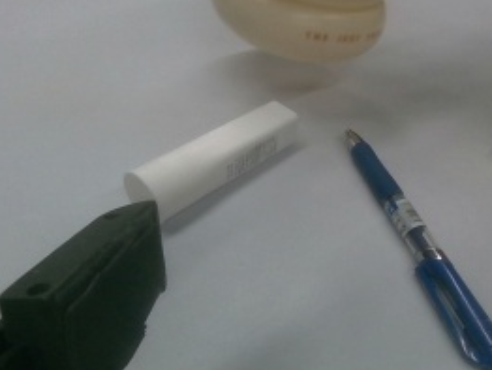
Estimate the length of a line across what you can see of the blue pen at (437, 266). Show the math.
Real size ≈ 1.5 cm
Opposite edges: (419, 279), (448, 259)
Apparent size = √((448 − 419)² + (279 − 259)²) = 35 px
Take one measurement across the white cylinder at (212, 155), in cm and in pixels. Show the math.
Real size ≈ 2.4 cm
Opposite edges: (203, 136), (226, 183)
Apparent size = √((226 − 203)² + (183 − 136)²) = 52 px
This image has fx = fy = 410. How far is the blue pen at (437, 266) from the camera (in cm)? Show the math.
Distance = focal length × real size / apparent size = 410 × 1.5 / 35 = 17.6 cm
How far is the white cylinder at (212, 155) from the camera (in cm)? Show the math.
Distance = focal length × real size / apparent size = 410 × 2.4 / 52 = 18.9 cm
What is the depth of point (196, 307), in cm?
15.0
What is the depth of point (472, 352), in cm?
14.7
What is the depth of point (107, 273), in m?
0.070
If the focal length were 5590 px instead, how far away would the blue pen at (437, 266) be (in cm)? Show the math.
Distance = focal length × real size / apparent size = 5590 × 1.5 / 35 = 239.6 cm
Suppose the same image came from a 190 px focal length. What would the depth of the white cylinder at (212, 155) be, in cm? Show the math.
Distance = focal length × real size / apparent size = 190 × 2.4 / 52 = 8.8 cm
